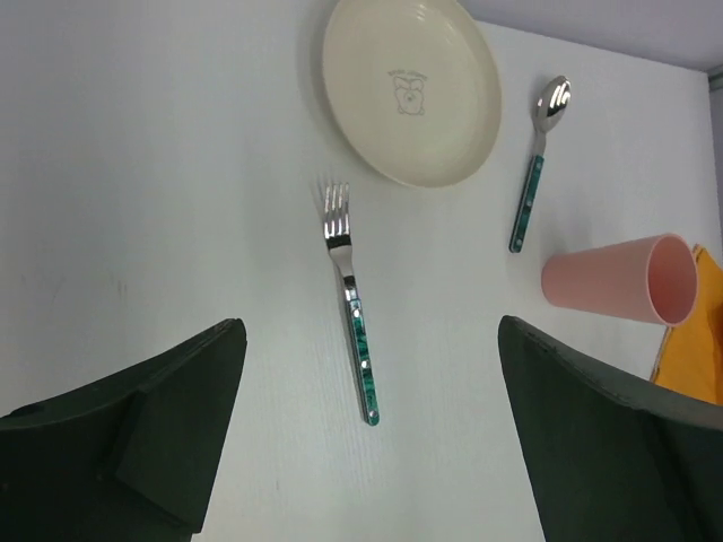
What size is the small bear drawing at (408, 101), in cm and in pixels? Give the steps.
Real size ≈ 3.5 cm
Endpoints: (408, 79), (409, 115)
Size in the image = √((409 − 408)² + (115 − 79)²) = 36 px
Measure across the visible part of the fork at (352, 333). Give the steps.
Real size ≈ 20.9 cm
Endpoints: (333, 184), (364, 418)
Size in the image = √((364 − 333)² + (418 − 184)²) = 236 px
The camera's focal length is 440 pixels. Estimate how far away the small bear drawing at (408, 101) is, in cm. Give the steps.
Depth = focal length × real size ÷ size in the image = 440 × 3.5 ÷ 36 = 42.8 cm
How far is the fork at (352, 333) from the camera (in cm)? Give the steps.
Depth = focal length × real size ÷ size in the image = 440 × 20.9 ÷ 236 = 39.0 cm
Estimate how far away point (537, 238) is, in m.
0.503
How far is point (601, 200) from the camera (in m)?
0.561
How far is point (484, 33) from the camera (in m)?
0.476
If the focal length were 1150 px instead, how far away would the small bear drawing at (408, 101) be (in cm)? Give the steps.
Depth = focal length × real size ÷ size in the image = 1150 × 3.5 ÷ 36 = 111.8 cm
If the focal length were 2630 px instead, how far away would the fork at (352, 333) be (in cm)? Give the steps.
Depth = focal length × real size ÷ size in the image = 2630 × 20.9 ÷ 236 = 232.9 cm
